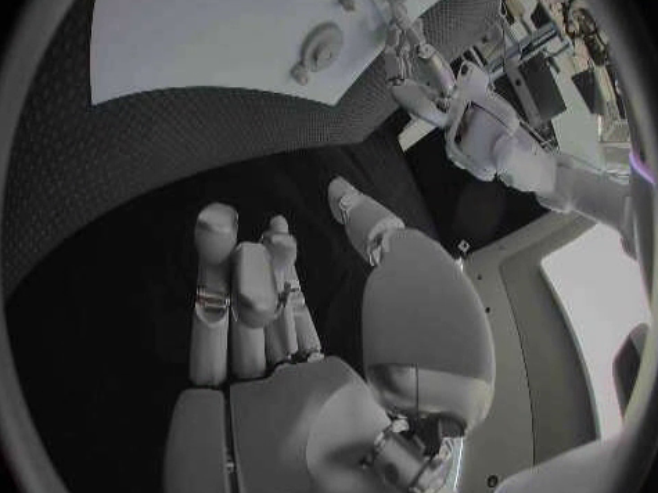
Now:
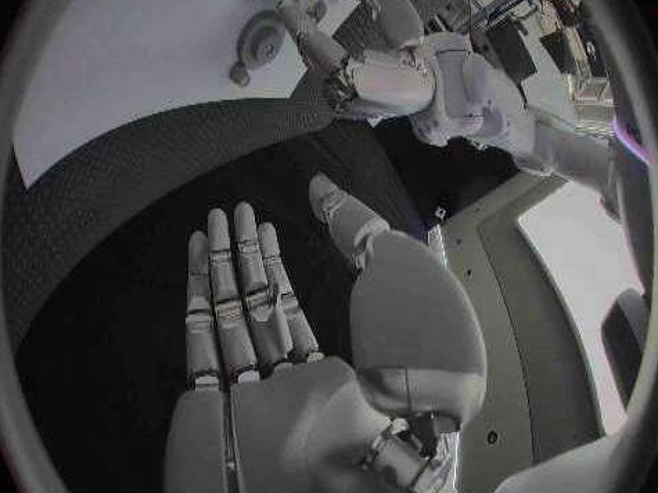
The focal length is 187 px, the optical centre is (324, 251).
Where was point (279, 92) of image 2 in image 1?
[328, 98]
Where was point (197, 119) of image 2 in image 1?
[257, 105]
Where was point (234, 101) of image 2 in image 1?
[290, 97]
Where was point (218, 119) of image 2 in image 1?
[274, 110]
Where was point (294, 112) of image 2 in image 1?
[336, 121]
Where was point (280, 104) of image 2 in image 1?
[326, 110]
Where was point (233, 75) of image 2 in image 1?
[294, 73]
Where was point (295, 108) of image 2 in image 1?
[338, 117]
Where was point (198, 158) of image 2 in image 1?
[250, 142]
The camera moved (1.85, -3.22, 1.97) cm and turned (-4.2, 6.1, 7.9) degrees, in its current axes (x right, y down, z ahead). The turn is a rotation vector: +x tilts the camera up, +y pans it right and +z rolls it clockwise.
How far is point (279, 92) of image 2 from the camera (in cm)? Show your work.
In image 1: (328, 98)
Lens distortion: too large to triangulate
Estimated depth ≈ 27.3 cm
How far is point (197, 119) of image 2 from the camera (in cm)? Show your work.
In image 1: (257, 105)
Lens distortion: too large to triangulate
Estimated depth ≈ 17.5 cm
